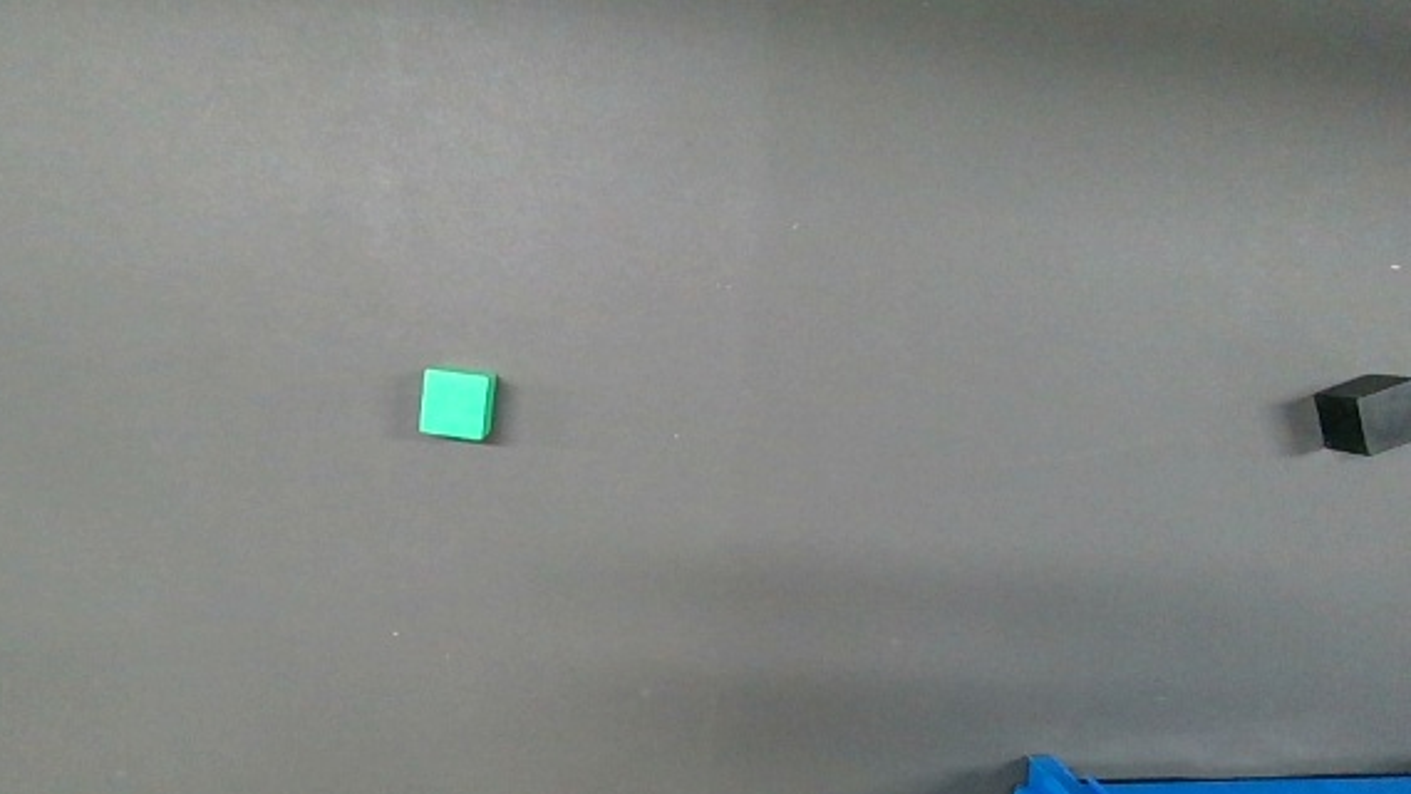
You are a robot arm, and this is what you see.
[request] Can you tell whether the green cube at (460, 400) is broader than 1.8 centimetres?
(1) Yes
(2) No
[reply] 1
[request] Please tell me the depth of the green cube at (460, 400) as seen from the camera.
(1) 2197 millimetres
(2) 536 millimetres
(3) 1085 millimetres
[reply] 2
